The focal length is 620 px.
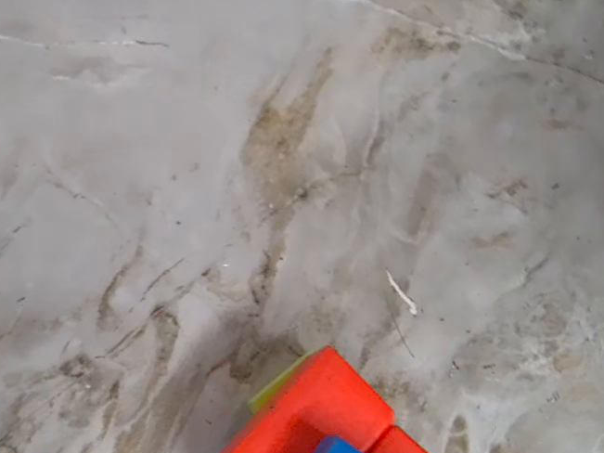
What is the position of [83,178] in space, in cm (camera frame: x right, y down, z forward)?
(-8.5, -1.7, 23.6)

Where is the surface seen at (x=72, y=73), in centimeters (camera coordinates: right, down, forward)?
(-9.1, -5.5, 24.7)

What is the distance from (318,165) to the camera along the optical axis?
257mm

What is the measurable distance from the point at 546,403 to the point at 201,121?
165 millimetres

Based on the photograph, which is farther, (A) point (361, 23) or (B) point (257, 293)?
(A) point (361, 23)

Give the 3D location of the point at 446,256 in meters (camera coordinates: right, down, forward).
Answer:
(0.053, 0.013, 0.257)

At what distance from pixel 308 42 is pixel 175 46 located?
53 millimetres

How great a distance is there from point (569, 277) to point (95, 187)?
0.607ft

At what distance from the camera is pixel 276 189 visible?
25.1cm

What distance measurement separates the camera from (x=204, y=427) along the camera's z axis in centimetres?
21.9

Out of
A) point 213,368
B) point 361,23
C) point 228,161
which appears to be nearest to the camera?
point 213,368

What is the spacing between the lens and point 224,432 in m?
0.220

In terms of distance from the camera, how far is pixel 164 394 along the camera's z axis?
219mm

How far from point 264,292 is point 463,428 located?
8.8 centimetres

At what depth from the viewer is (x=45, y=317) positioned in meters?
0.218

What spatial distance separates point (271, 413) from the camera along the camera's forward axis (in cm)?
18.1

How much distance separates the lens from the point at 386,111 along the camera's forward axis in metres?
0.269

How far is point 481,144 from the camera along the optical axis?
273 millimetres

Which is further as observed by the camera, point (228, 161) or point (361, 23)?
point (361, 23)

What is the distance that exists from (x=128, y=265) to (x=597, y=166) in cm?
18.8

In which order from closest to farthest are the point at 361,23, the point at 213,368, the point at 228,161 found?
the point at 213,368
the point at 228,161
the point at 361,23

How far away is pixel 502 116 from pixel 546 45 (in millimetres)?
34

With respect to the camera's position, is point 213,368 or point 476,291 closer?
point 213,368
